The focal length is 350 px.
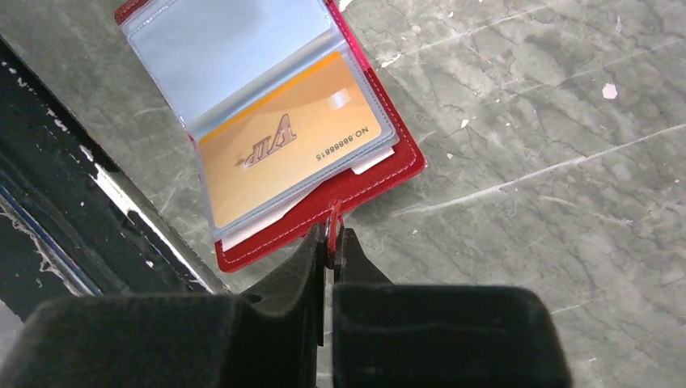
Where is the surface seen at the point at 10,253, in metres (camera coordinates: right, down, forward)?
(-0.210, 0.038, 0.215)

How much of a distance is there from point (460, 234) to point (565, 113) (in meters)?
0.078

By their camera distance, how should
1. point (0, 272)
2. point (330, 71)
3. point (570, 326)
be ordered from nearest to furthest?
point (330, 71) < point (570, 326) < point (0, 272)

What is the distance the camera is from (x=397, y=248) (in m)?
0.192

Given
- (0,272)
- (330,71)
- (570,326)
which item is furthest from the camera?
(0,272)

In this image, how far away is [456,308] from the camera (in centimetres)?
3.3

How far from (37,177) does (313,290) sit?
222mm

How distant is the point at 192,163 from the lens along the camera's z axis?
198 millimetres

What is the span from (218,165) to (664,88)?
0.214 m

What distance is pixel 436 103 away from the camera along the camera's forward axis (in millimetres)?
177

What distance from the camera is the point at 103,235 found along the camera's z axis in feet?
0.696

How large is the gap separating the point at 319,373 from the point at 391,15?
0.161m

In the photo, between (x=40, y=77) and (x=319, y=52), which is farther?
(x=40, y=77)

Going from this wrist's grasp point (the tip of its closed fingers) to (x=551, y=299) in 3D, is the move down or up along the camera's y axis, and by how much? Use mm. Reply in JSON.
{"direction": "down", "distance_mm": 39}

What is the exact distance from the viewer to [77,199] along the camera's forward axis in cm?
21.0

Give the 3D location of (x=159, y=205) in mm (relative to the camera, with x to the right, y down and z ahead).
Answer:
(-111, 8, 205)

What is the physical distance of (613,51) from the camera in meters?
0.163

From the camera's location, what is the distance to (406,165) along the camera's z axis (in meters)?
0.142

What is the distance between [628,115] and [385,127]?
0.405 ft

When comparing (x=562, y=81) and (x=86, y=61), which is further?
(x=86, y=61)

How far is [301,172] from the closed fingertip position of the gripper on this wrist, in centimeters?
3.1

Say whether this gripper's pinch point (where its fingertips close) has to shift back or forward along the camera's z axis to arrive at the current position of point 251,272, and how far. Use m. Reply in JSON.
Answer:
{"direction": "forward", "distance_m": 0.056}

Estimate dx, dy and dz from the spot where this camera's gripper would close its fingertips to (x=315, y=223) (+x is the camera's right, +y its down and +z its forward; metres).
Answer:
(-0.008, -0.006, -0.001)

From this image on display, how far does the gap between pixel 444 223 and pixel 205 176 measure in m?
0.124

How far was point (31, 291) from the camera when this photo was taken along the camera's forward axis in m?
0.219

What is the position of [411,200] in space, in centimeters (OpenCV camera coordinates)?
(3.3, 0.5, 18.6)

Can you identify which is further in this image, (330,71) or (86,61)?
(86,61)
